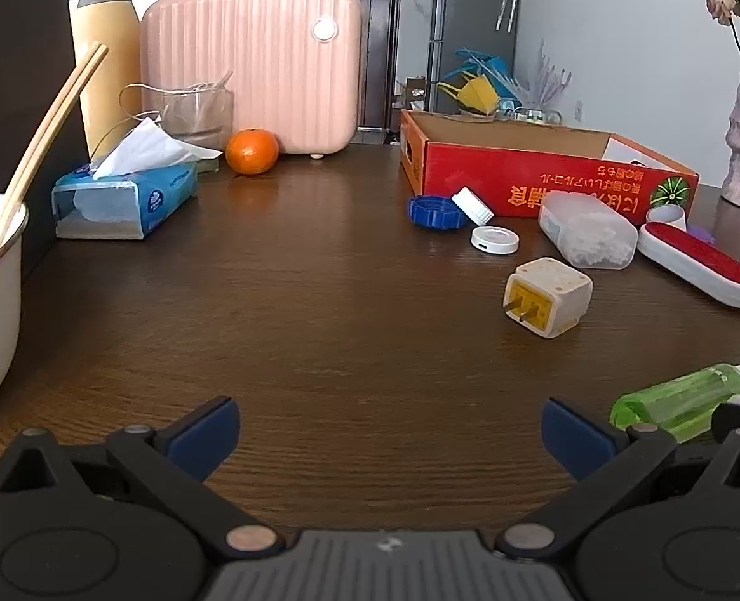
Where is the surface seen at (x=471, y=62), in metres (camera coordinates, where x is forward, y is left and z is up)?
(2.560, -0.601, 1.431)

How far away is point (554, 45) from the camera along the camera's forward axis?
206.8 centimetres

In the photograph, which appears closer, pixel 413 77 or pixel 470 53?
pixel 470 53

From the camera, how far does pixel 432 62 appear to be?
9.462 ft

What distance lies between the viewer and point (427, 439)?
207 millimetres

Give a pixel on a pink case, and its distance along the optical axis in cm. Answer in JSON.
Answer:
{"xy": [255, 64], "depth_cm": 54.5}

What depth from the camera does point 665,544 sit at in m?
0.051

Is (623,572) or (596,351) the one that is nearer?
(623,572)

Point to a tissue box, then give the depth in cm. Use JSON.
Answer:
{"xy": [128, 197], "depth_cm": 35.8}

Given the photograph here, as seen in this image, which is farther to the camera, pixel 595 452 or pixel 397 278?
pixel 397 278

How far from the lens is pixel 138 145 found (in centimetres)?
35.5

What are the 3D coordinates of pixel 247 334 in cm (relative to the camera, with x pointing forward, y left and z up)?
(27.1, 7.1, -2.0)

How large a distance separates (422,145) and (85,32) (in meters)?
0.521

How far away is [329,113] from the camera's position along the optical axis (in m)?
0.586

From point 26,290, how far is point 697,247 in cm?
56.3

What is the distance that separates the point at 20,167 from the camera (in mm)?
221

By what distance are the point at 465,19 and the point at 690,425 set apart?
318.6 cm

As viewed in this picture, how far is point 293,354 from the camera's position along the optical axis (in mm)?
258

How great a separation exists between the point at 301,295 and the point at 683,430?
0.241 m
